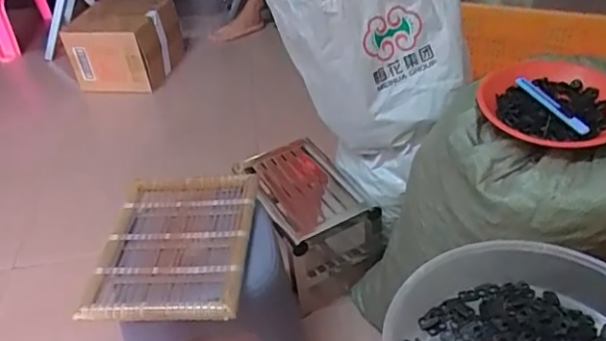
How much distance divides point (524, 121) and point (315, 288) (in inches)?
22.58

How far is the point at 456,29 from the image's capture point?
3.303 ft

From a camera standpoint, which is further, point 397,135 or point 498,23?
point 498,23

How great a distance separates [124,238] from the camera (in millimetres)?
912

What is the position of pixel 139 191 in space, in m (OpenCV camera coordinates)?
(-0.294, 0.037, 1.006)

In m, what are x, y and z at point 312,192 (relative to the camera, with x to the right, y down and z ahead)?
(0.021, 0.049, 1.244)

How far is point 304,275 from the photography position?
112.6 centimetres

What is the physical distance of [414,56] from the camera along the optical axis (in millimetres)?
1010

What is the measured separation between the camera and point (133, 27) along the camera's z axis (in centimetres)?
204.5

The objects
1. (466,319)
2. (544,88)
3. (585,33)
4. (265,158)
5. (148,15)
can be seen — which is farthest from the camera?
(148,15)

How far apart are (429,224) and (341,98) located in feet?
1.314

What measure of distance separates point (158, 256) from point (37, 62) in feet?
6.292

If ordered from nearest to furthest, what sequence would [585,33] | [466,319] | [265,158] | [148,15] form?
[466,319], [265,158], [585,33], [148,15]

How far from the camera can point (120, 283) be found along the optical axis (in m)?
0.861

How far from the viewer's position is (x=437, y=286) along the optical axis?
48.8cm

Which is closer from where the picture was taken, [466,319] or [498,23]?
[466,319]

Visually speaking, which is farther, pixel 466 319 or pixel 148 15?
pixel 148 15

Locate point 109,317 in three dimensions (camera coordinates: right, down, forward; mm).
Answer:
(-276, 209, 799)

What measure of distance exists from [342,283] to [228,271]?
15.11 inches

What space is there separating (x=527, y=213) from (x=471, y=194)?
3.22 inches

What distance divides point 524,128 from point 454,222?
15.7cm

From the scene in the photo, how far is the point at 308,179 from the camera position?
48.42 inches

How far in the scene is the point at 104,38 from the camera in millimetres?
1861
